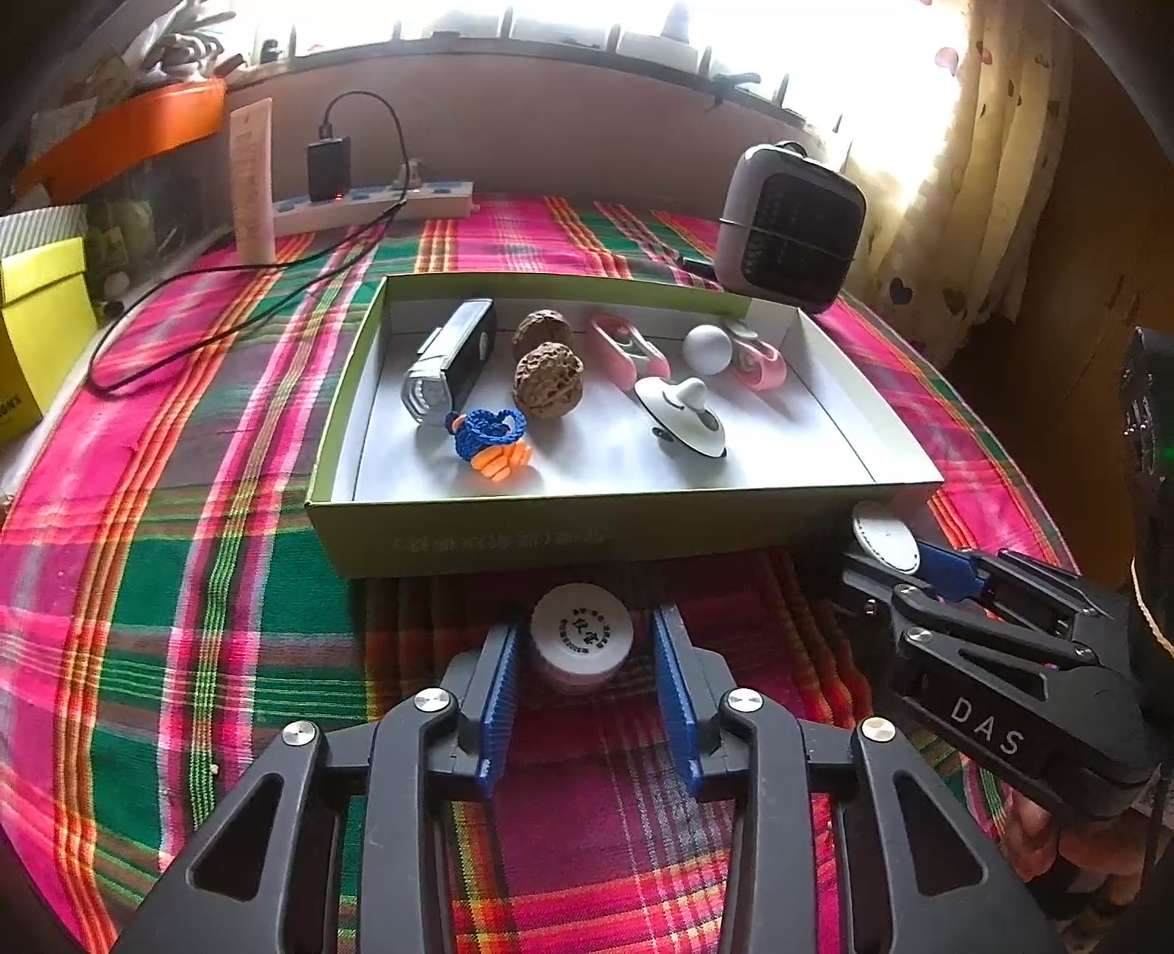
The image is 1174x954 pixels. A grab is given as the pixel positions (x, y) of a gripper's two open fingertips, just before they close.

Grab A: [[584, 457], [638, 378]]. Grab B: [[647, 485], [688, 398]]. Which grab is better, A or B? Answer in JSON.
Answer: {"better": "B", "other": "slips"}

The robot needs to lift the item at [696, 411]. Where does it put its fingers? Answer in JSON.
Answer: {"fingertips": [[597, 390], [754, 480]]}

